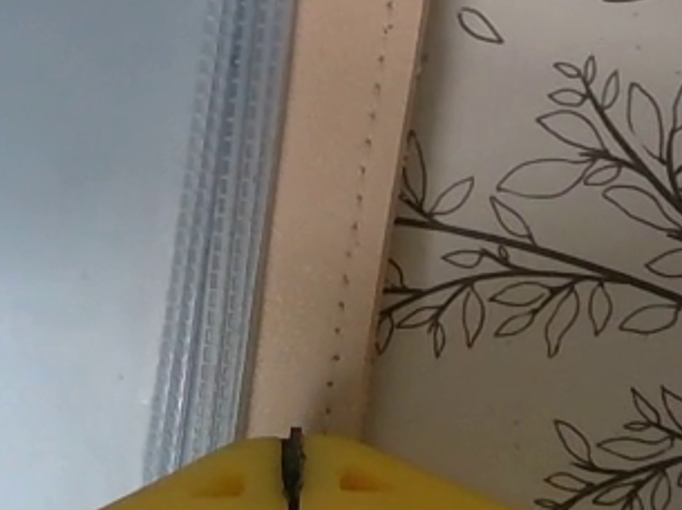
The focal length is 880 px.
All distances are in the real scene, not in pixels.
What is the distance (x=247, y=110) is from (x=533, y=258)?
0.035 m

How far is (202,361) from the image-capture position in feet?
0.327

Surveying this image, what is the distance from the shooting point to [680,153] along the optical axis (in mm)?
91

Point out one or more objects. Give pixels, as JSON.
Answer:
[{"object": "clear plastic sleeves", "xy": [27, 128]}]

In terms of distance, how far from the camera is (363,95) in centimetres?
9.4

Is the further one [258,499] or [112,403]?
[112,403]

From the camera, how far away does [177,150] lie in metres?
0.098

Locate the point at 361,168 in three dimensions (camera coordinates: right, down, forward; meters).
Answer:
(0.002, -0.009, 0.095)

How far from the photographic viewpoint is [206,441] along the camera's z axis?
101 mm

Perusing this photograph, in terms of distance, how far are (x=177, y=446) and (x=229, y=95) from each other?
0.040 m

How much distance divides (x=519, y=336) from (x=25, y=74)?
0.065 meters

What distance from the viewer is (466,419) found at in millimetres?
99

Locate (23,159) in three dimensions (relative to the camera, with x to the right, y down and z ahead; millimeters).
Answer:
(-39, -11, 103)

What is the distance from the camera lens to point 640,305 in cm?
9.3

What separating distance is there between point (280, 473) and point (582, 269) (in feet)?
0.124

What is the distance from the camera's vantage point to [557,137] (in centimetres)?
9.4
